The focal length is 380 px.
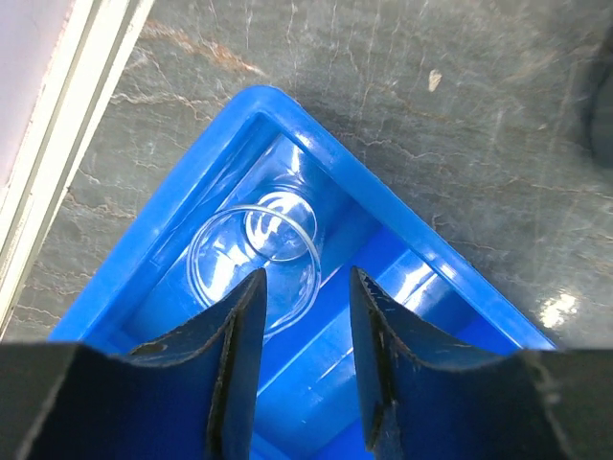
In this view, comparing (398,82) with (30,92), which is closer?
(398,82)

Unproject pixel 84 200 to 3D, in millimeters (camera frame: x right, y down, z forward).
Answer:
(-143, -19, 234)

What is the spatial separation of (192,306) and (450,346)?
0.202 meters

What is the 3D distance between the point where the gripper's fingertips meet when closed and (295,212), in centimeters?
7.7

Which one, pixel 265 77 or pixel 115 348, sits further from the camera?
pixel 115 348

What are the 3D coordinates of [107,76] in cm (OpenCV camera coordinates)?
(-12.2, -9.3, 22.1)

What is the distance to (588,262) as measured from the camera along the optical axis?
0.221 meters

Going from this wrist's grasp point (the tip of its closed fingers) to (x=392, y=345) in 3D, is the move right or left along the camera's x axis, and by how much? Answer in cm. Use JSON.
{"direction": "right", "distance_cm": 1.8}

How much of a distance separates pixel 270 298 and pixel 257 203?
2.51 inches

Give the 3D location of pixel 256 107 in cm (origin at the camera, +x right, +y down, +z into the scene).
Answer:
(-1.9, -4.3, 12.9)

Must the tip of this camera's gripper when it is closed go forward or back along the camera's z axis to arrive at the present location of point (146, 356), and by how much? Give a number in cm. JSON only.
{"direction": "back", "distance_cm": 8.0}

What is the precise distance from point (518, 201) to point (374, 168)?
86 millimetres

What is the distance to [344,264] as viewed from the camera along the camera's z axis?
23.0 cm

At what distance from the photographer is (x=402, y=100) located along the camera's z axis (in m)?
0.205

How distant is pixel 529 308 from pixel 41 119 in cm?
33.8

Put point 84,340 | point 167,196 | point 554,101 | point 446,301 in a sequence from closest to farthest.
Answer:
point 167,196 < point 84,340 < point 554,101 < point 446,301

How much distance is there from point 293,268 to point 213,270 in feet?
0.167

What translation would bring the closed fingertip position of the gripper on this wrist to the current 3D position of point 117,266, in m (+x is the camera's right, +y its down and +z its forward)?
(-0.077, -0.004, 0.001)

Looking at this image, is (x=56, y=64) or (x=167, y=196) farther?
(x=56, y=64)

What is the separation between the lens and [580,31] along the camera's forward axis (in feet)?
0.623

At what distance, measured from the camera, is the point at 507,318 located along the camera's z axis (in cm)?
14.0

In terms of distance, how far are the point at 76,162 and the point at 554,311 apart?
314mm

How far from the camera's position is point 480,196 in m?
0.215

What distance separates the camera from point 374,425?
8.8cm

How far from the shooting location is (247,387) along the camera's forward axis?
0.103 metres

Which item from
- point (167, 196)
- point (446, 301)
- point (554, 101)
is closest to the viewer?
point (167, 196)

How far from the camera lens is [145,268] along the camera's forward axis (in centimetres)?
15.8
